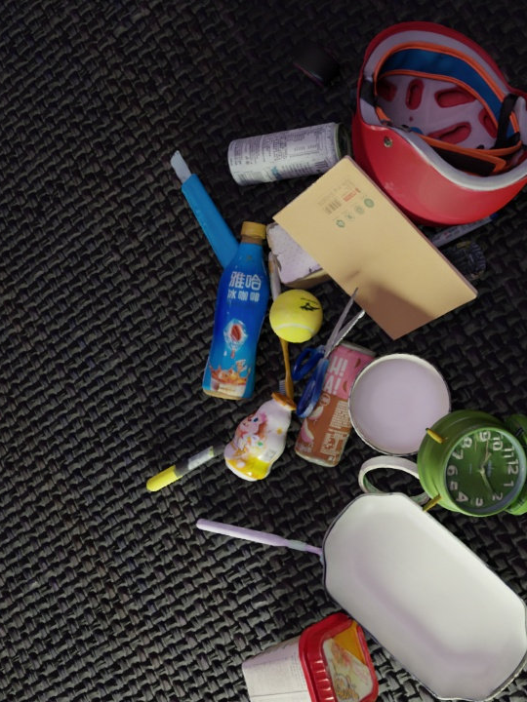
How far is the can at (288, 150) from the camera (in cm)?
110.5
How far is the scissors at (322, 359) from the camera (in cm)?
105.5
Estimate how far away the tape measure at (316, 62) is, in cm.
109.9
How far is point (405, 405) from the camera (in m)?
1.00
